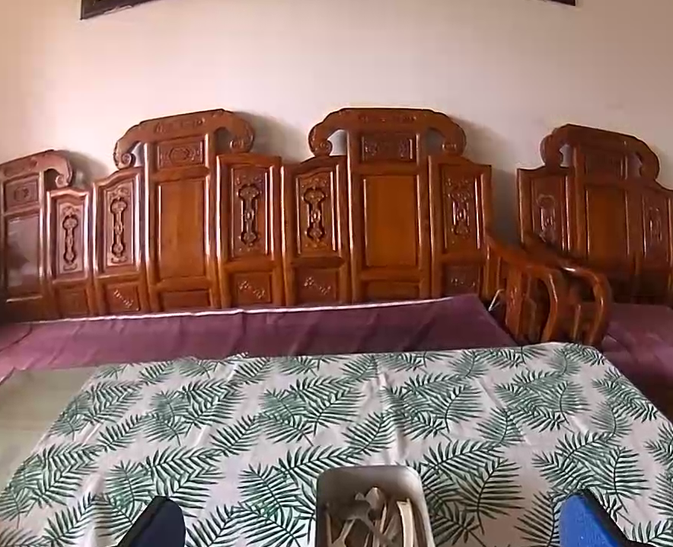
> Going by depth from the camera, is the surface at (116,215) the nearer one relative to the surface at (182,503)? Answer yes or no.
No.
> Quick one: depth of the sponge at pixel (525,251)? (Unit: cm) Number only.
Not in the image.
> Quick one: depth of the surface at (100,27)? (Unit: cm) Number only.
145
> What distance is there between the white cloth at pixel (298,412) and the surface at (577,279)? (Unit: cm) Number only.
89
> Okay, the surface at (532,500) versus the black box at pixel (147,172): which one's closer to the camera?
Not in view.
